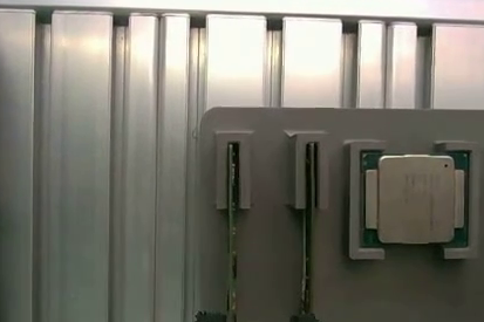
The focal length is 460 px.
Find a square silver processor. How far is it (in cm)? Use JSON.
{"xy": [418, 200], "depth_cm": 22.3}
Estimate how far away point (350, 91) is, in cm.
24.5
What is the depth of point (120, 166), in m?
0.243
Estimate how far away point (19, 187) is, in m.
0.238
